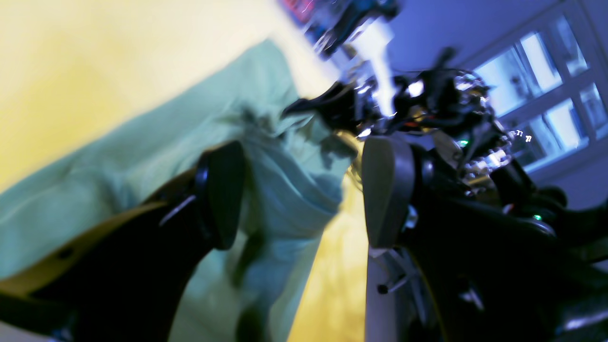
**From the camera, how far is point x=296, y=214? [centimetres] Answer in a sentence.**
Seen from the camera, point x=296, y=214 lies at a depth of 23 cm.

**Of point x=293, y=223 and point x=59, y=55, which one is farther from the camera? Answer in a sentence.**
Between point x=59, y=55 and point x=293, y=223, the object deeper in the scene is point x=293, y=223.

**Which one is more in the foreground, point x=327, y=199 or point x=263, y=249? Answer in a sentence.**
Of point x=327, y=199 and point x=263, y=249, the shallower in depth is point x=263, y=249.

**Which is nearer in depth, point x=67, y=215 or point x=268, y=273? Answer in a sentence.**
Of point x=67, y=215 and point x=268, y=273, the lower depth value goes to point x=67, y=215.

